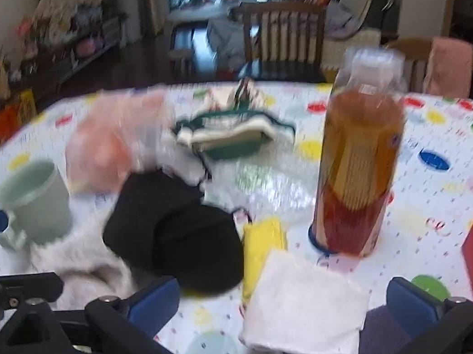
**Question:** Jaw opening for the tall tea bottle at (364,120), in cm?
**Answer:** approximately 5.9 cm

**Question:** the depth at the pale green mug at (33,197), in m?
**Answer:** approximately 0.257 m

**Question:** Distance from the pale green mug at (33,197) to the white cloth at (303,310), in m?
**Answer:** approximately 0.266 m

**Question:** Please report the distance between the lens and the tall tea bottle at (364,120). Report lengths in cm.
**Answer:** approximately 23.4 cm

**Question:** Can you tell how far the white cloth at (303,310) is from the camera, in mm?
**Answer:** approximately 222 mm

